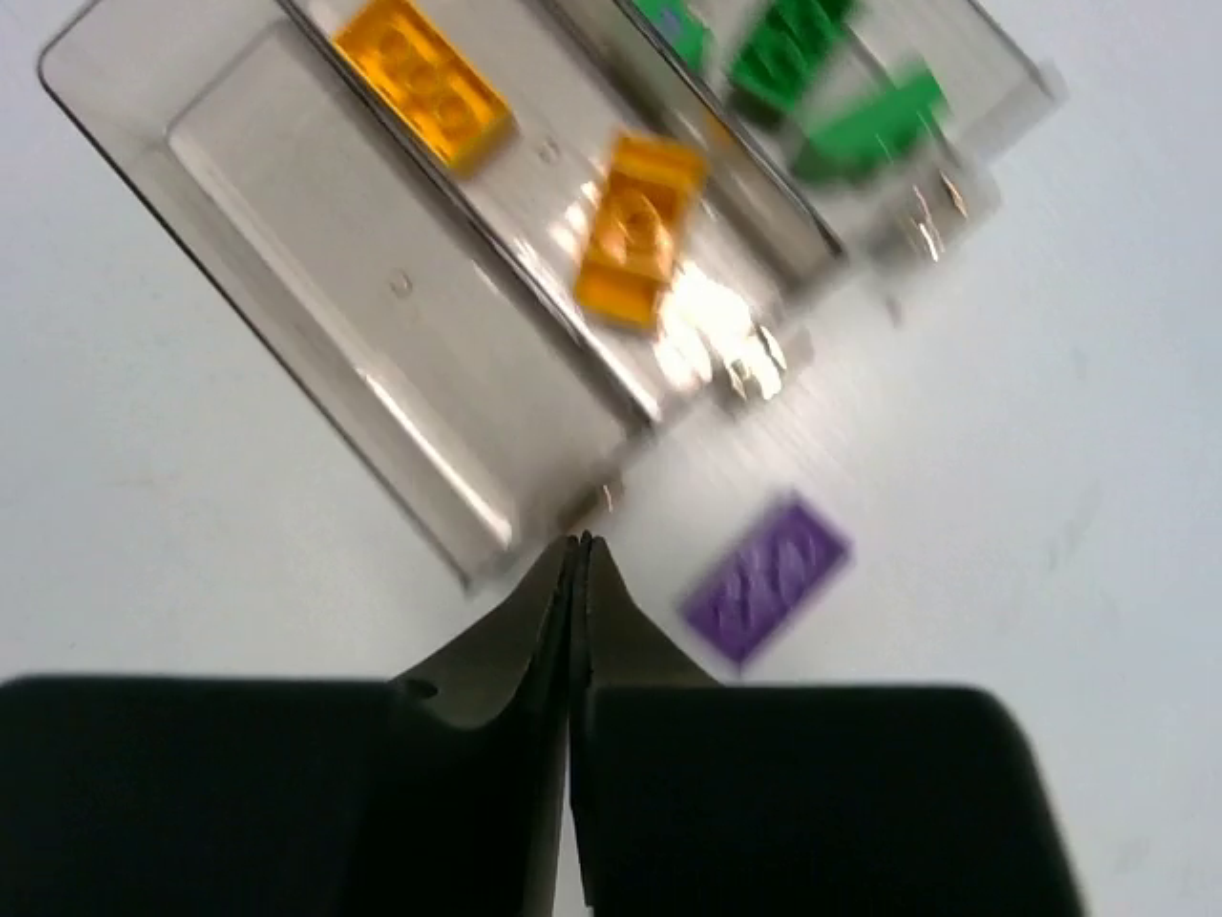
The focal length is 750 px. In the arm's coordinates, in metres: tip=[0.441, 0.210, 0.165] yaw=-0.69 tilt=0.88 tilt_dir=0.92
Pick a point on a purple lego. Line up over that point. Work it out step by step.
Purple lego: at (791, 553)
Spot straight below the gripper: (614, 508)
Error right in the image ≈ 0.065 m
Error up in the image ≈ -0.015 m
Image right, in the arm's axes = (cos(yaw), sin(yaw)) = (cos(-0.69), sin(-0.69)) = (0.771, -0.637)
Image up, in the arm's axes = (-sin(yaw), cos(yaw)) = (0.637, 0.771)
Move = error right × image right + error up × image up = 0.065 × (0.771, -0.637) + (-0.015) × (0.637, 0.771) = (0.041, -0.053) m
New position = tip + move = (0.441, 0.210) + (0.041, -0.053) = (0.482, 0.157) m
Distance to move = √(0.041² + (-0.053)²) = 0.067 m
Lined up already (within 0.02 m)? 0.067 ≥ 0.02, so no
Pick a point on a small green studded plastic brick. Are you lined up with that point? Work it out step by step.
Small green studded plastic brick: at (875, 132)
Spot straight below the gripper: (614, 508)
Error right in the image ≈ 0.089 m
Error up in the image ≈ 0.131 m
Image right, in the arm's axes = (cos(yaw), sin(yaw)) = (cos(-0.69), sin(-0.69)) = (0.771, -0.637)
Image up, in the arm's axes = (-sin(yaw), cos(yaw)) = (0.637, 0.771)
Move = error right × image right + error up × image up = 0.089 × (0.771, -0.637) + 0.131 × (0.637, 0.771) = (0.152, 0.044) m
New position = tip + move = (0.441, 0.210) + (0.152, 0.044) = (0.593, 0.254) m
Distance to move = √(0.152² + 0.044²) = 0.158 m
Lined up (within 0.02 m)? 0.158 ≥ 0.02, so no
